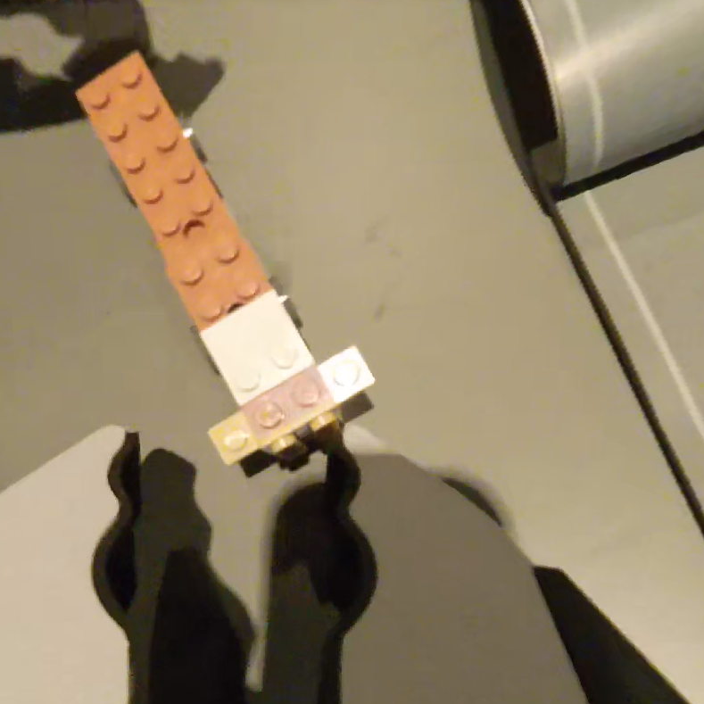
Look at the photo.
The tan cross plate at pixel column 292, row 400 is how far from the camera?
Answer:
That's 0.131 meters.
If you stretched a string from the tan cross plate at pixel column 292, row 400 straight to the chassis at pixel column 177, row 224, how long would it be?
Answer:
About 0.041 meters, straight-line.
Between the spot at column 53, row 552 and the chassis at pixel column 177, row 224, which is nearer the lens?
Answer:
It's the spot at column 53, row 552.
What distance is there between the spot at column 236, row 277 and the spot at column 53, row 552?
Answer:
That's roughly 0.067 meters.
